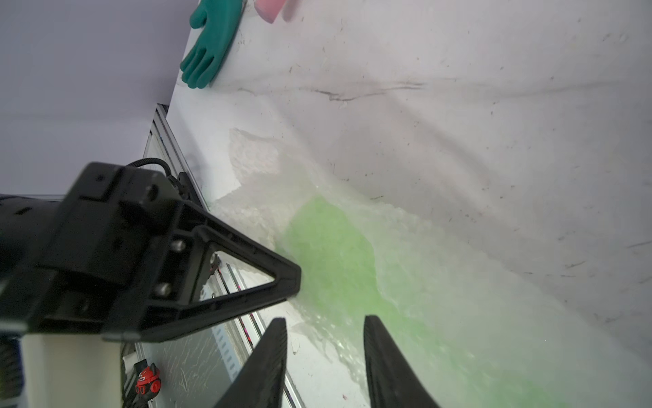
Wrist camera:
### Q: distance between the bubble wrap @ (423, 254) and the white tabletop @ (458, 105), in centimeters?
11.0 cm

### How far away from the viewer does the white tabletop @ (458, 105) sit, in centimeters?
17.0 cm

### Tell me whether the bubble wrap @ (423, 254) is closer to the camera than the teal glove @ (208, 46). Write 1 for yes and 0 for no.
1

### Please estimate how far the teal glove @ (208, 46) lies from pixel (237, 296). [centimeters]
38.5 cm

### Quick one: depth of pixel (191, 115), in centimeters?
44.0 cm

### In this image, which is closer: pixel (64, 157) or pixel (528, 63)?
Pixel (528, 63)

